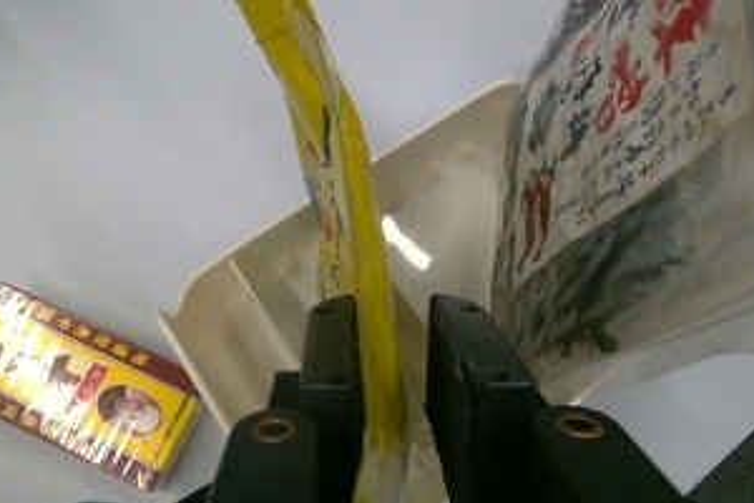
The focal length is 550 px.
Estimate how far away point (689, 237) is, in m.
0.121
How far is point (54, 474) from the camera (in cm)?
27.6
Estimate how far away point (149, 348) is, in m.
0.296
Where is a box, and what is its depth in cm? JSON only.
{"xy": [66, 381], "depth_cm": 26.6}
